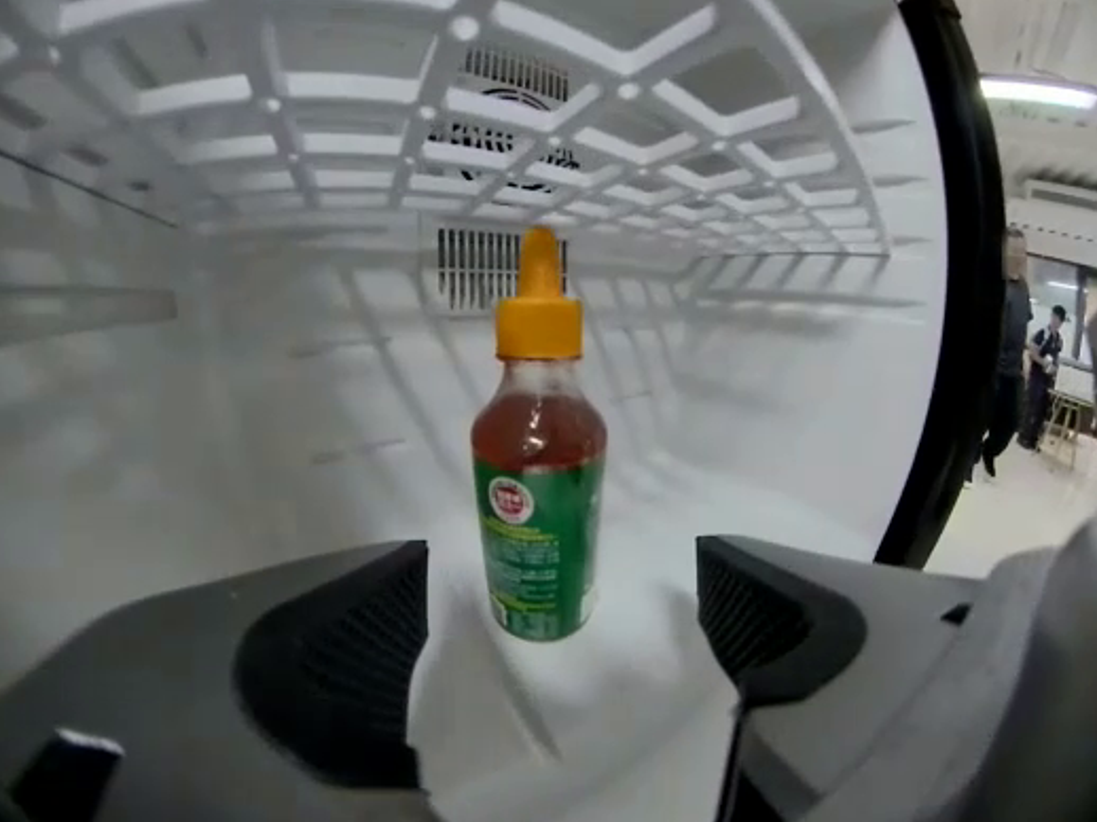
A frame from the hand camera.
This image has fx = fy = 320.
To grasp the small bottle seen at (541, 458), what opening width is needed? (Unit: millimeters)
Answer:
47 mm.
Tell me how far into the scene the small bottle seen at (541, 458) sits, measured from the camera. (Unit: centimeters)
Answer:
9.9 cm.
